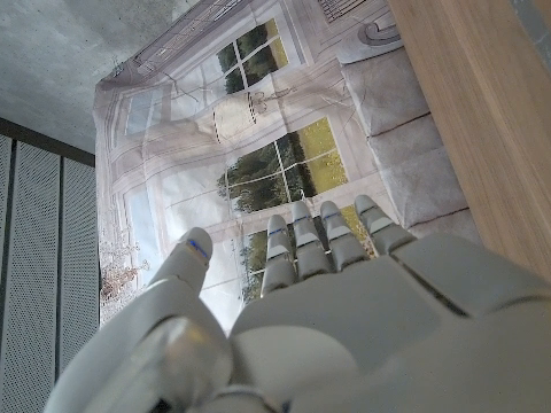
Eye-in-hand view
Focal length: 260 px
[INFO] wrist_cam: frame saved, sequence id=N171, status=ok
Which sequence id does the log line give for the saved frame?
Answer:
The log line gives the sequence id as N171.
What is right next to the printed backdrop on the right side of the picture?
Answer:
A smooth brown wood-grain surface is next to the backdrop on the right.
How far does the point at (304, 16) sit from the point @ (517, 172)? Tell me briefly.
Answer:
About 0.582m, straight-line.
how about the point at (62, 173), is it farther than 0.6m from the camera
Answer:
yes
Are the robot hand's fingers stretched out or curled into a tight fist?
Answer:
The fingers are stretched out rather than curled into a tight fist.
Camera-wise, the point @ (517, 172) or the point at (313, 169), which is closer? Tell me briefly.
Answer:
The point @ (517, 172), by the look of it.
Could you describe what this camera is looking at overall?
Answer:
A pale grey robotic hand reaches up from the bottom of a tilted view. Beyond it is a wrinkled printed sheet showing a bright room with windows that look out on trees and grass. Around the sheet are a grey concrete-like surface, perforated grey panels and a smooth wood-grain surface.
